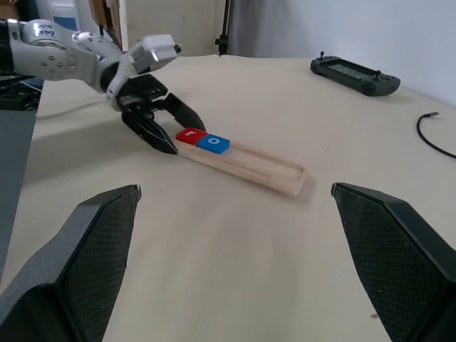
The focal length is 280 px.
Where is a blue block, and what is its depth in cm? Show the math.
Pixel: (216, 144)
Edges: (201, 139), (228, 148)
Apparent span = sqrt((228 - 201)^2 + (148 - 139)^2) = 28 px
Physical span: about 3.6 cm
Depth = focal length * physical span / apparent span = 280 * 3.6 / 28 = 36.0 cm
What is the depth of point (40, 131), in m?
0.356
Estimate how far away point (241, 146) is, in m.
0.353
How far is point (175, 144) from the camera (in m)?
0.340
